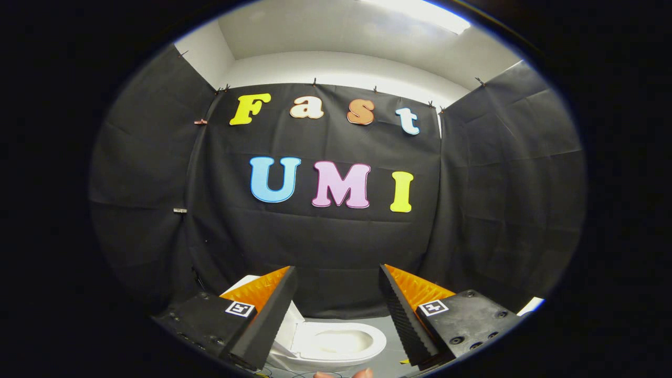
Along the viewing direction, how far away is point x=458, y=149? In mm, please. Digits only.
Answer:
1036
Tell me the distance from the viewpoint to point x=392, y=246. In mm, please. Digits only.
Answer:
1051
How far does the camera sit from point x=214, y=282? In mm, please. Digits only.
Answer:
818
Is it more than 800 mm from the camera to point x=348, y=159? Yes or no?
Answer:
yes
distance camera point x=437, y=227
In mm, please. Digits only.
Answer:
1095
